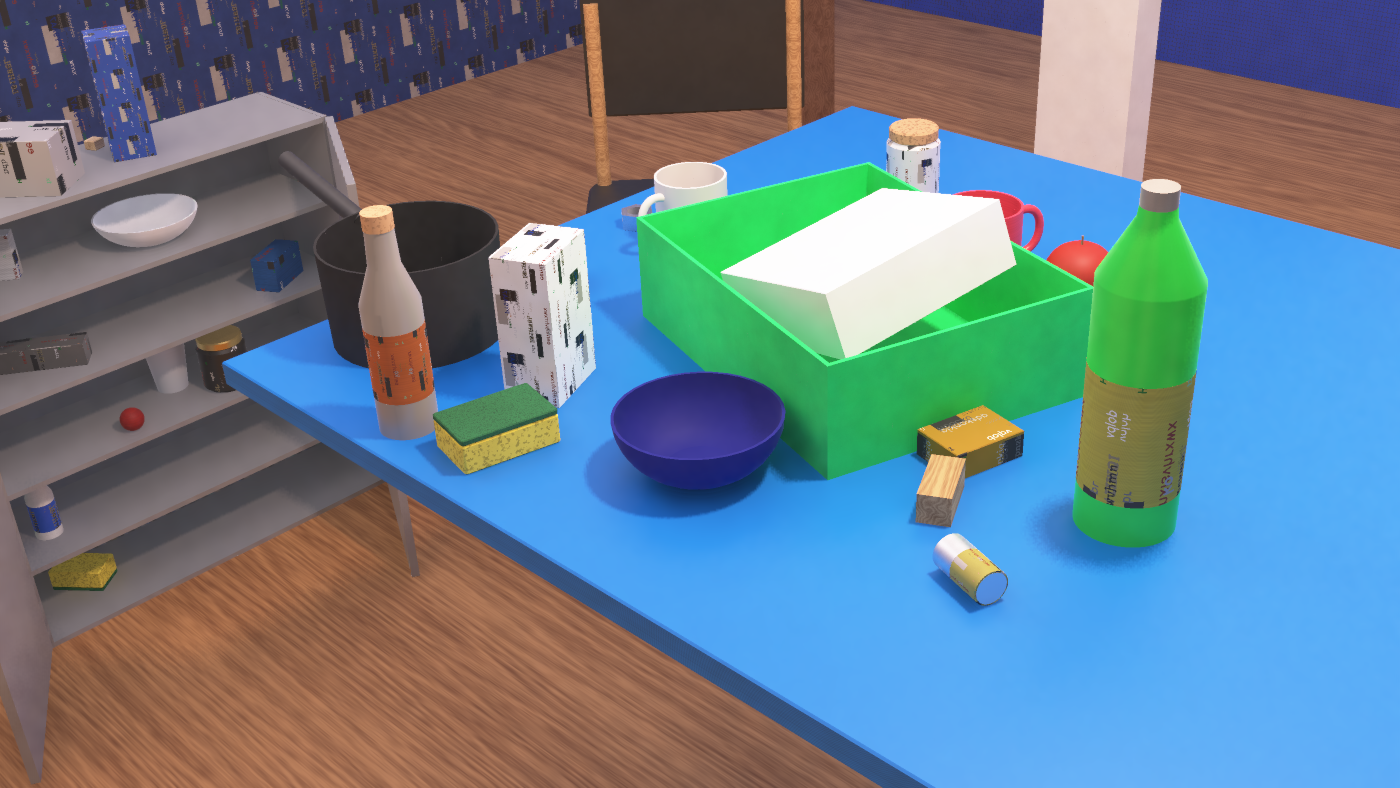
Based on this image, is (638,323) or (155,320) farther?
(155,320)

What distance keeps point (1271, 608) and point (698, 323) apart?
0.64m

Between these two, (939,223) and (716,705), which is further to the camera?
(716,705)

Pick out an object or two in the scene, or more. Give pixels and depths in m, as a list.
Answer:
- block (940, 490): 1.337 m
- pot (420, 247): 1.774 m

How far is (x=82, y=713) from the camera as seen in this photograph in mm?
2416

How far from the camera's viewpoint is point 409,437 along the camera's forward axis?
1.51m

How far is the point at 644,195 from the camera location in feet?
6.69

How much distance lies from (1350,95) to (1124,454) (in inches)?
151.84

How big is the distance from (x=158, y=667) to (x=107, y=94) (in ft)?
3.04

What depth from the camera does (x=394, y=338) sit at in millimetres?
1455

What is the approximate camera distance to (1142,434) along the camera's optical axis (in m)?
1.25

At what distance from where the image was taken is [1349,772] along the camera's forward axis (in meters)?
1.06

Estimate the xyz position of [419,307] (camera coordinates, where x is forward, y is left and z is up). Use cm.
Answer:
(146.4, 26.8, 8.3)

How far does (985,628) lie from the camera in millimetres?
1216

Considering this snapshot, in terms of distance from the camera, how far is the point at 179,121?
2622 millimetres

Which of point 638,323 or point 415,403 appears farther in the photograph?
point 638,323

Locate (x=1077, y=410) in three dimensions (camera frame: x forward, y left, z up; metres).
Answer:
(1.504, -0.371, -0.016)

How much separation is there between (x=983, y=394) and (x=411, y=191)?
10.151 feet
